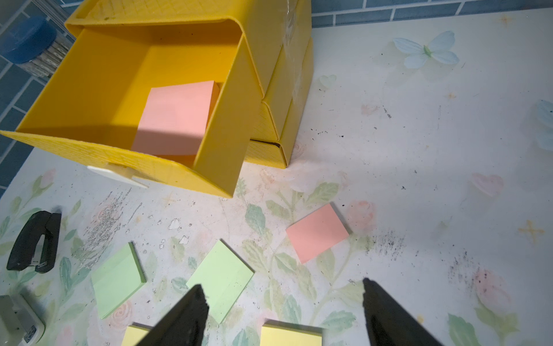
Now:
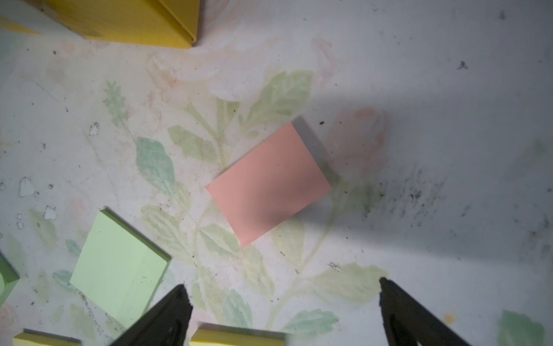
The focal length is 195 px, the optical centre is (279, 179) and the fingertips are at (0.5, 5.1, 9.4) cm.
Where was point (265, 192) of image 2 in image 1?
[315, 235]
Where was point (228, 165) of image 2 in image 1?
[295, 221]
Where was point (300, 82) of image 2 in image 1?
[332, 187]
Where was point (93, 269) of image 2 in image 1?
[206, 275]
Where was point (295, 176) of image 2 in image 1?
[331, 228]
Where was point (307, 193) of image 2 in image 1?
[336, 237]
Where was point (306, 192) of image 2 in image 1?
[336, 236]
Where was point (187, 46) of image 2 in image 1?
[283, 167]
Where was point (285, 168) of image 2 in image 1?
[326, 224]
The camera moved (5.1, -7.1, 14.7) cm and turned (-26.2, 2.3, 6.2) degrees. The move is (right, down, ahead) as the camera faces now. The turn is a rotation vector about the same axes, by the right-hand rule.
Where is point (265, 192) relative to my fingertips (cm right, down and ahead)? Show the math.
Same point in image 1: (315, 235)
Lens distortion: small, but non-square pixels can throw off triangulation
Depth ≈ 14.3 cm
Right of the camera = (x − centre x) × depth / focal length = (265 − 279) × 14.3 / 195 = -1.0 cm
Down from the camera = (y − centre y) × depth / focal length = (192 − 179) × 14.3 / 195 = 1.0 cm
From the fingertips = (right, down, depth) − fingertips = (-1.0, 1.0, 14.3) − (0.5, 5.1, 9.4) = (-1.5, -4.1, 4.9) cm
Between the fingers? no
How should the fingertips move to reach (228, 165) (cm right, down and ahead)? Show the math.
Same point in image 1: (295, 221)
Lens distortion: small
Corrected for the turn = (295, 221) rotated by (26.2, -2.3, -6.2) degrees = (287, 129)
Disparity in x = 287 − 228 = 59 px
Pixels from centre = 287 − 279 = 8 px
Depth = (focal length × move right − pixels from centre × move ahead) / disparity = (195 × 5.1 − 8 × 14.7) / 59 = (994.5 − 117.6) / 59 = 876.9 / 59 = 14.9 cm
Right of the camera = (x − centre x) × depth / focal length = (228 − 279) × 14.9 / 195 = -3.9 cm
Down from the camera = (y − centre y) × depth / focal length = (165 − 179) × 14.9 / 195 = -1.1 cm
From the fingertips = (right, down, depth) − fingertips = (-3.9, -1.1, 14.9) − (0.5, 5.1, 9.4) = (-4.4, -6.2, 5.5) cm
Between the fingers? no
